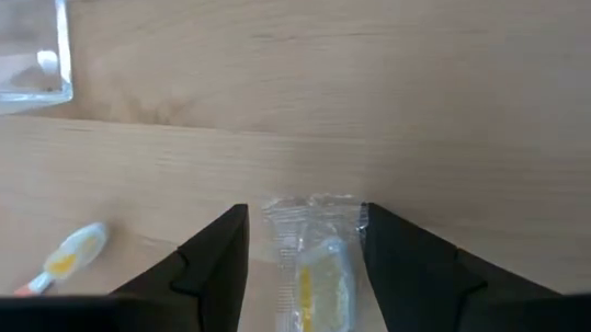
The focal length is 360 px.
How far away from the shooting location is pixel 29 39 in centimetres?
13.7

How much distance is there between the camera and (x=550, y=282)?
0.094 metres

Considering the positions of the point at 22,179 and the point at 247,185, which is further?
the point at 22,179

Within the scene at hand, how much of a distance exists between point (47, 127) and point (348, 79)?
0.412 ft

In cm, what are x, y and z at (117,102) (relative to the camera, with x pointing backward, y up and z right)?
(-12.8, 2.4, -6.6)

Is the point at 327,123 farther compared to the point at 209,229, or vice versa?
the point at 327,123

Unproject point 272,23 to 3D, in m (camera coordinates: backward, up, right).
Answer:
(-0.105, 0.043, -0.007)

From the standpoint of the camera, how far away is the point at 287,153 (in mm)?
111

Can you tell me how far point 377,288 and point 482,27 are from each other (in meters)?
0.071

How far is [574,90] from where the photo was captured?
0.086 metres

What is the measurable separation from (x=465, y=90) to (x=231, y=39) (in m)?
0.069

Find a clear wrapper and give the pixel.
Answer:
[318,277]

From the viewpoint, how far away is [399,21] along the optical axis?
0.094 metres

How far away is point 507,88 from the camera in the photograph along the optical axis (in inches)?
3.53

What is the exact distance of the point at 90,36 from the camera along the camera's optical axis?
12.7 centimetres

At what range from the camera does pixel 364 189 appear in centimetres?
10.5

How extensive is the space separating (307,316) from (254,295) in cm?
2.1

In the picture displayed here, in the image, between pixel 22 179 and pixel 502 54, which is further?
pixel 22 179
